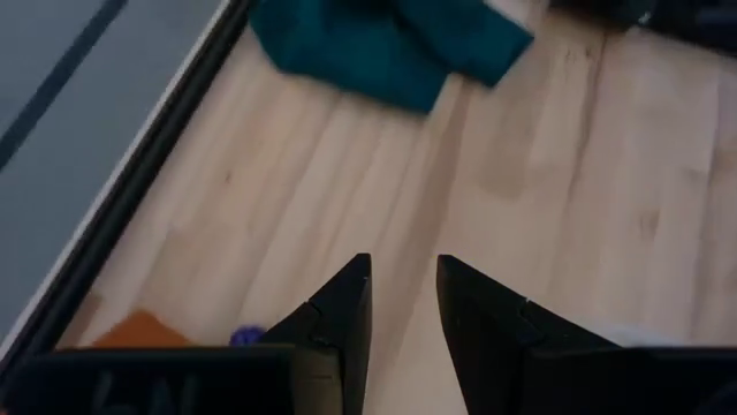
The camera sees pixel <693, 150> at a depth of forty centimetres.
Depth-wise, of pixel <677, 100> and pixel <265, 226>, the nearer is pixel <265, 226>.
From the viewpoint of this photo, pixel <393, 233> is thirty-six centimetres away.
